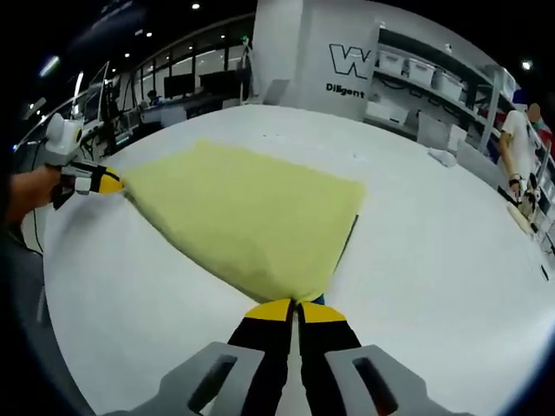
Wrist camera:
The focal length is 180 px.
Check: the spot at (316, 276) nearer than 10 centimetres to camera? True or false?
False
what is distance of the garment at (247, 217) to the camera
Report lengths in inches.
About 7.4 inches.
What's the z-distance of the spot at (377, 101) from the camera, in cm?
It's roughly 159.3 centimetres from the lens.
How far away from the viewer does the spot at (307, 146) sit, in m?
Around 0.400 metres.
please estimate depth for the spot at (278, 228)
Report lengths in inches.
Depth: 7.0 inches.
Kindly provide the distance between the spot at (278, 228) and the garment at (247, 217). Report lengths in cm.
About 3.6 centimetres apart.
